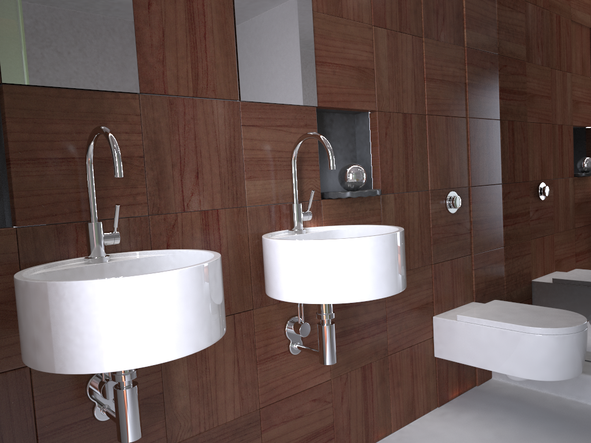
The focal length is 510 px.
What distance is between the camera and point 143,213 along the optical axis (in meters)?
1.34

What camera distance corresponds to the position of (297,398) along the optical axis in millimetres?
1705

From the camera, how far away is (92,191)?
1.20 meters

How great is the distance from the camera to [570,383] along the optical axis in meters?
2.25

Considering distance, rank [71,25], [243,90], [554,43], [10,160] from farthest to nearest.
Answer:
[554,43] → [243,90] → [71,25] → [10,160]

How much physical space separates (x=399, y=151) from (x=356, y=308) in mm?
649

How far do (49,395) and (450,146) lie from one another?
5.94ft

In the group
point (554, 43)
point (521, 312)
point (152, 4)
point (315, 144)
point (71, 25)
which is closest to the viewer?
point (71, 25)

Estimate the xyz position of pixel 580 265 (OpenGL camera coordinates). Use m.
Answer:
(1.29, -0.20, -2.32)

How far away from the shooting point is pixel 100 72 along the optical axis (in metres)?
1.26

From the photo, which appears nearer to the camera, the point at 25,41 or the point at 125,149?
the point at 25,41

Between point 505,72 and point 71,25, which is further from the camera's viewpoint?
point 505,72

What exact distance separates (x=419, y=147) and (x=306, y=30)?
722mm

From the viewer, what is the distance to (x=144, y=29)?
1335 millimetres

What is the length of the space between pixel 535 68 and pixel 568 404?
4.96ft

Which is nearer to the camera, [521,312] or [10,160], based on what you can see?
[10,160]

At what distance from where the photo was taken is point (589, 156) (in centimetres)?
225

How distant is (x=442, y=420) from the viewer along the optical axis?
2.12 metres

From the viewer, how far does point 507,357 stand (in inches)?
77.2

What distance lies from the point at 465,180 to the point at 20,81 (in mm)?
1849

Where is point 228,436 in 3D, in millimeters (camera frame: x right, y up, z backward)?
(-199, -644, -1528)

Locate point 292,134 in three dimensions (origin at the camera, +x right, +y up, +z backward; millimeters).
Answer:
(-10, 284, -1671)

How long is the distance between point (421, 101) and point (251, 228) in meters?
1.01
